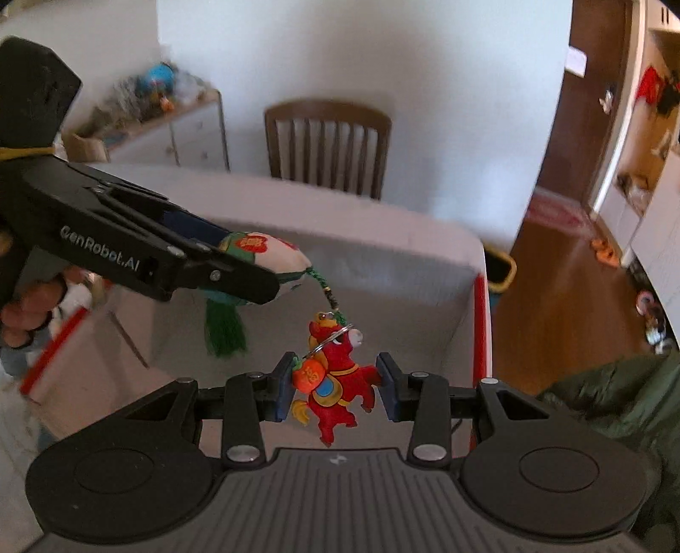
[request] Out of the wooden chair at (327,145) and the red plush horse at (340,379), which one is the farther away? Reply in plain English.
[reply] I think the wooden chair.
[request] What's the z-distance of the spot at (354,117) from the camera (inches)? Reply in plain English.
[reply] Around 36.9 inches.
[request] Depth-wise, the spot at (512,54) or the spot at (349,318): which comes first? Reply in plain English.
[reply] The spot at (349,318).
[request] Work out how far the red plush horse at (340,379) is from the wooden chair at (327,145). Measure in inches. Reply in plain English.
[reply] Looks like 42.5 inches.
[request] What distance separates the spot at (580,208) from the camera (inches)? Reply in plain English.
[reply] 85.4 inches from the camera.
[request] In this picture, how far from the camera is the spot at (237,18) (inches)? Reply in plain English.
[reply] I'd say 33.9 inches.
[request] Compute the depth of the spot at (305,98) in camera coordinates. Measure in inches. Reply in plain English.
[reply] It's roughly 41.4 inches from the lens.
